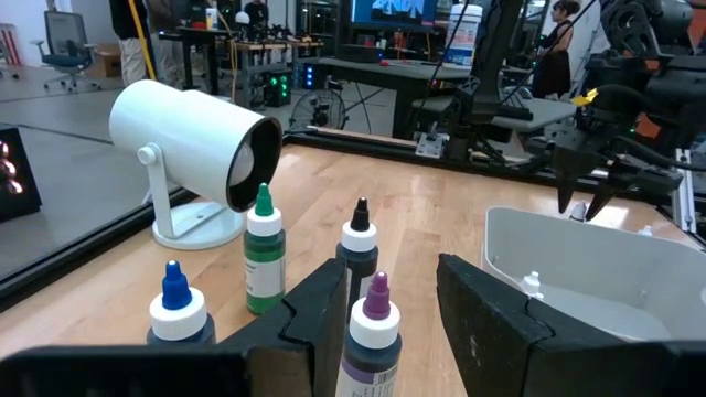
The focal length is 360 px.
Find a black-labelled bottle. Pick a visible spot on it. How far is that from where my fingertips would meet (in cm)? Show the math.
Where the fingertips would meet: at (389, 264), depth ≈ 11.0 cm
Black-labelled bottle: at (182, 320), depth ≈ 18.3 cm
Ahead = object depth - fingertip depth = 18.3 - 11.0 = 7.3 cm
Right of the fingertips ≈ -9.9 cm
Down from the fingertips ≈ 4.2 cm
Total distance = sqrt(ahead^2 + right^2 + down^2) = sqrt(7.3^2 + (-9.9)^2 + 4.2^2) = 13.0 cm
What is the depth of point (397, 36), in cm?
166.5
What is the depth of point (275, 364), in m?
0.043
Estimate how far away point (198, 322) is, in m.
0.190
